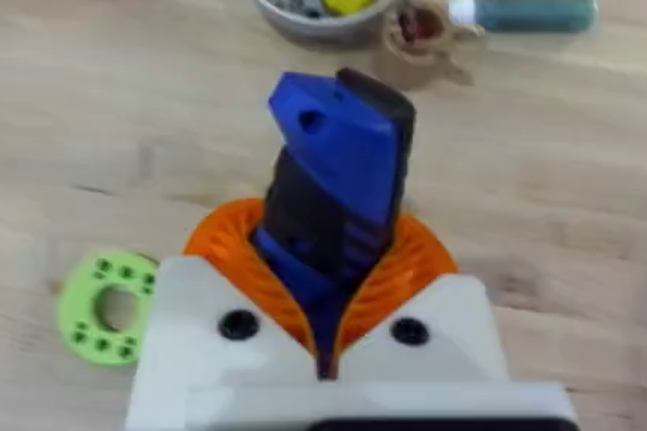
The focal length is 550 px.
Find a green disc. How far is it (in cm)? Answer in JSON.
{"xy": [113, 271], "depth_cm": 43.7}
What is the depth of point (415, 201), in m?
0.478
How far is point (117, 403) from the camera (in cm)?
43.5
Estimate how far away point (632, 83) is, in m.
0.510
